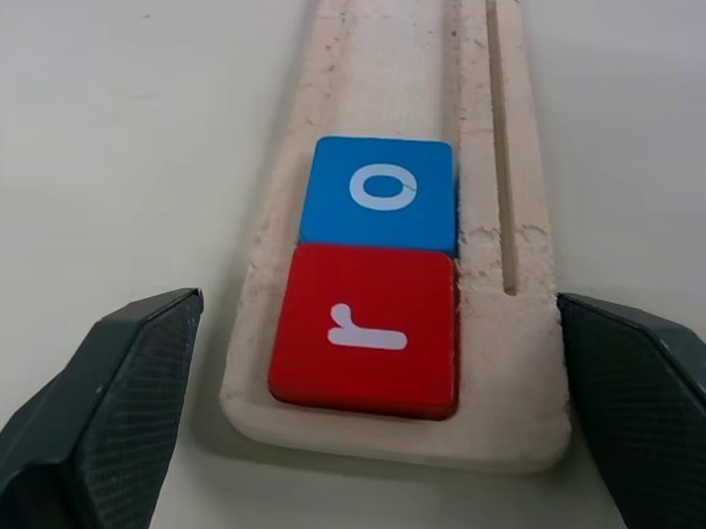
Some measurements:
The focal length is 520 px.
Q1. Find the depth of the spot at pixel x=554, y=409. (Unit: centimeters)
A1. Roughly 8.5 cm from the viewpoint.

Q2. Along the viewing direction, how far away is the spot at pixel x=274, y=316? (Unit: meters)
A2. Roughly 0.097 m.

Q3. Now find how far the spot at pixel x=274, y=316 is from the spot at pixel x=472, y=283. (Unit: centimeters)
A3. Roughly 3.8 cm in a straight line.

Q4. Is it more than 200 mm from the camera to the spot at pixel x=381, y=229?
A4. No

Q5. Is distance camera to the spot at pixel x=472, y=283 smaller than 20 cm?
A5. Yes

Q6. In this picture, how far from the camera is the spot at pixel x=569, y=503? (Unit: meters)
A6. I'd say 0.088 m.

